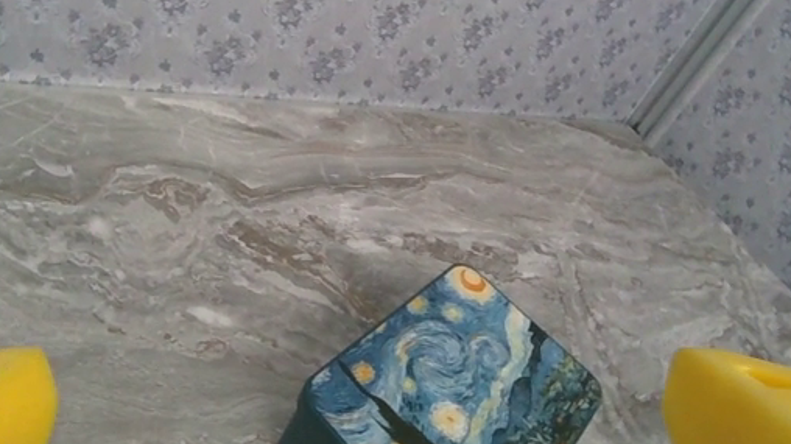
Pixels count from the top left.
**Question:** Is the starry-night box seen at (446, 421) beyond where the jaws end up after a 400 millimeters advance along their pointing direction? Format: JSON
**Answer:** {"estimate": false}

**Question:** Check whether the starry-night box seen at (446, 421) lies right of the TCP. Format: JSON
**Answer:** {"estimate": true}

